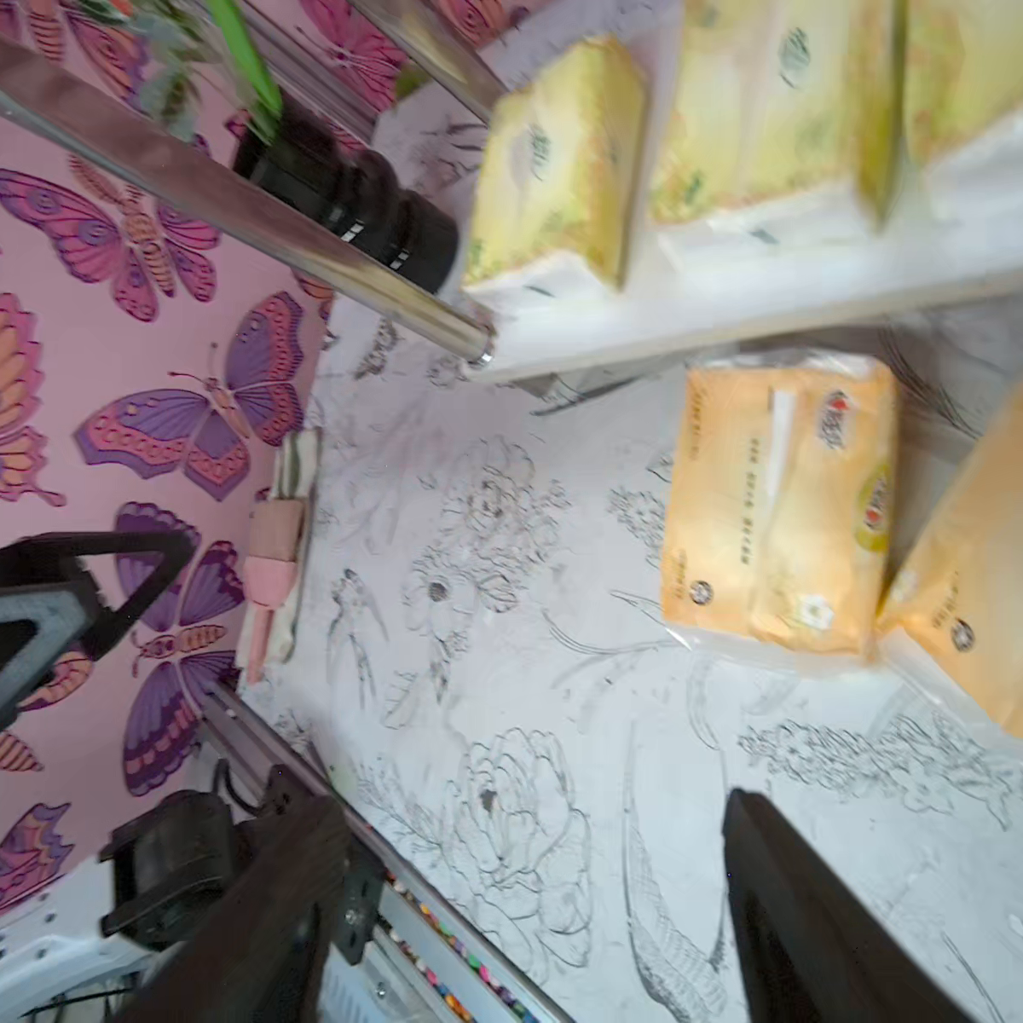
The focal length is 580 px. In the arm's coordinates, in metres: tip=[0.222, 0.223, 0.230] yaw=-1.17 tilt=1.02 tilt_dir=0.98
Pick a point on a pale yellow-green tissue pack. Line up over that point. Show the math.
Pale yellow-green tissue pack: pixel (563, 143)
Going straight down, the gripper lands at: (877, 763)
Offset right in the image ≈ -0.075 m
Offset up in the image ≈ 0.287 m
Image right, in the arm's axes = (cos(yaw), sin(yaw)) = (cos(-1.17), sin(-1.17)) = (0.390, -0.921)
Image up, in the arm's axes = (-sin(yaw), cos(yaw)) = (0.921, 0.390)
Move = offset right · image right + offset up · image up = -0.075 · (0.390, -0.921) + 0.287 · (0.921, 0.390) = (0.235, 0.181) m
Goal = tip + move = (0.222, 0.223) + (0.235, 0.181) = (0.457, 0.404) m
Length of the move = √(0.235² + 0.181²) = 0.297 m
Lined up before the move (within 0.02 m)? 0.297 ≥ 0.02, so no
